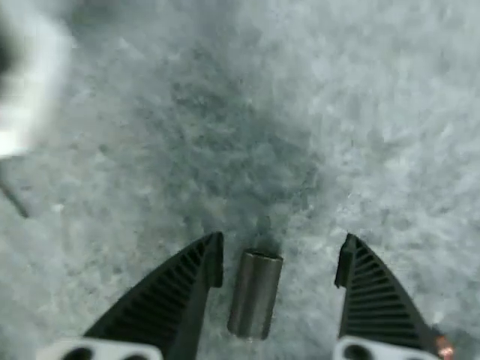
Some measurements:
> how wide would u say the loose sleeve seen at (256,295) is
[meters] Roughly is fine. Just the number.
0.02
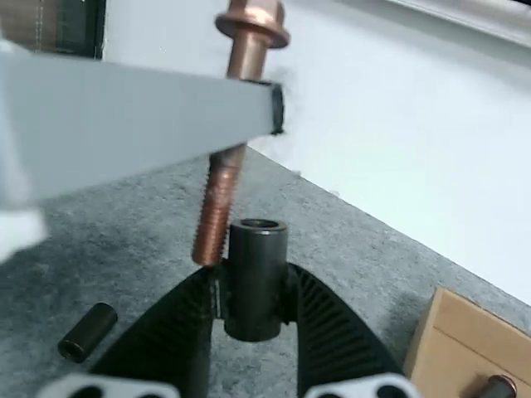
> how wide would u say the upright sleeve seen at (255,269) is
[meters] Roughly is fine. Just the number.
0.02
